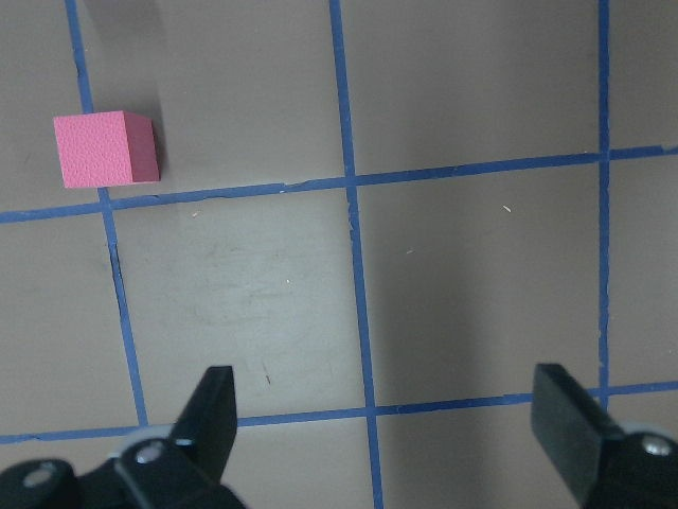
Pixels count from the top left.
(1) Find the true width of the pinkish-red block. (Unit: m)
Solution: 0.079 m
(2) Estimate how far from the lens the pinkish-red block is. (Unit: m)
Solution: 0.412 m
